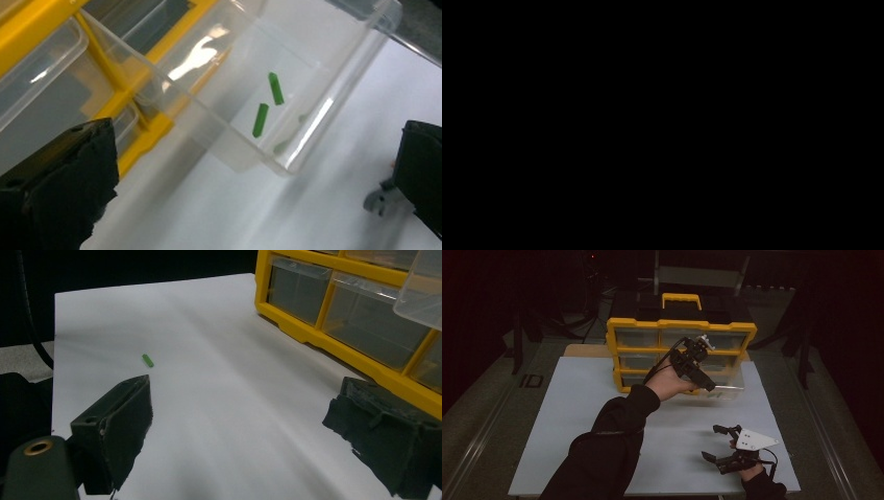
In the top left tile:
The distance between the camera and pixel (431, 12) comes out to 42 inches.
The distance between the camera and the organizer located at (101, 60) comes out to 6 inches.
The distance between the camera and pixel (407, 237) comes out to 12 inches.
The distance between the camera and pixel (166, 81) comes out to 5 inches.
